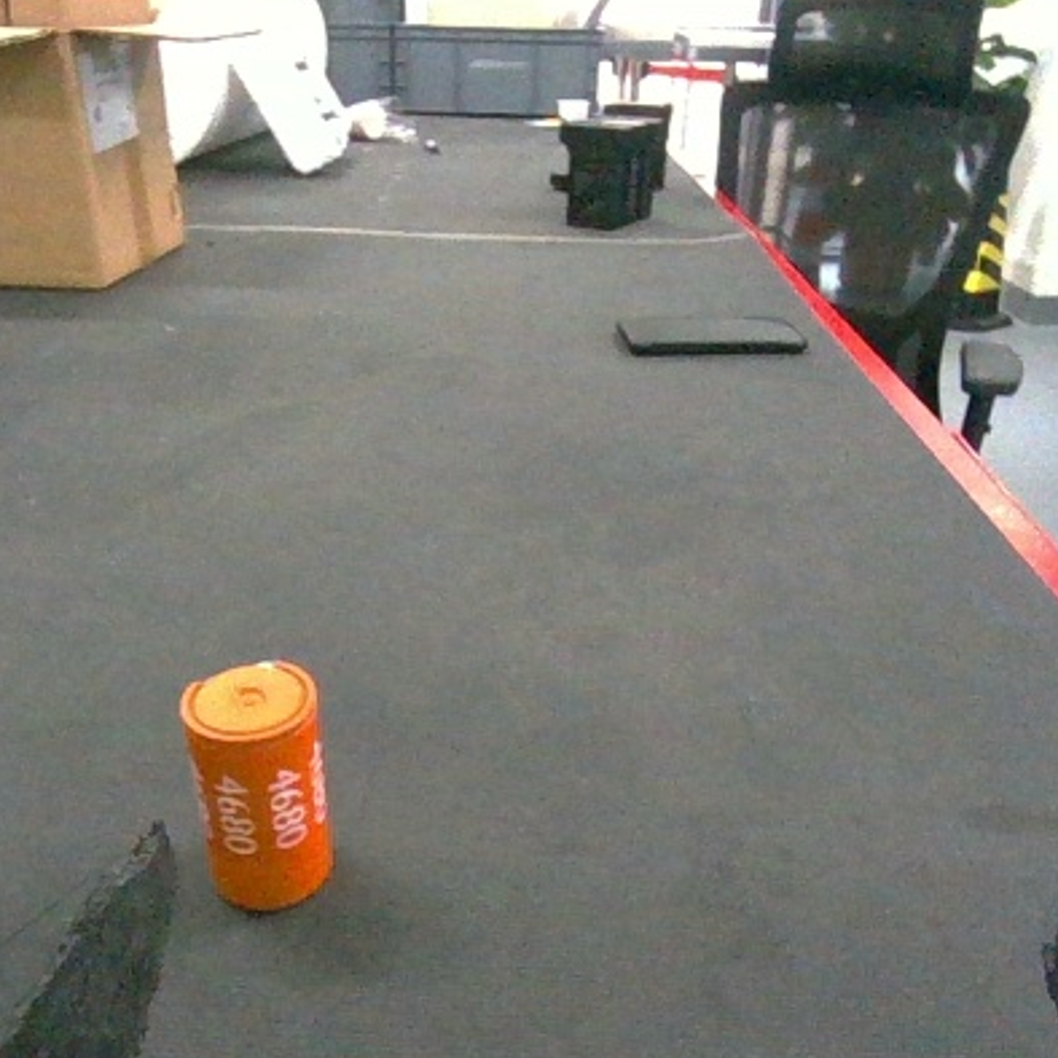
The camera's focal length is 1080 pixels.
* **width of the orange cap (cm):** 4.2
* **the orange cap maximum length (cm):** 8.8
